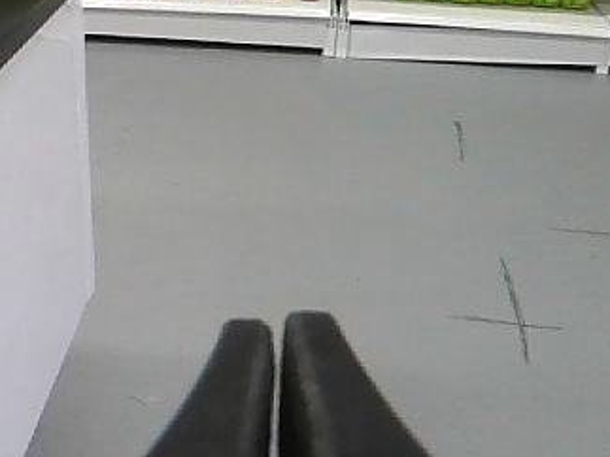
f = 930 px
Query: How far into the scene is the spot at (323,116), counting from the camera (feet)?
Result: 8.8
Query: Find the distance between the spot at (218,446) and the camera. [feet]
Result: 0.3
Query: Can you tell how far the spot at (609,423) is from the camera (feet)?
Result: 5.1
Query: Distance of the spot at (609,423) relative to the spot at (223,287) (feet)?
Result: 2.4
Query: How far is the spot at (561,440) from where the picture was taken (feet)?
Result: 5.0
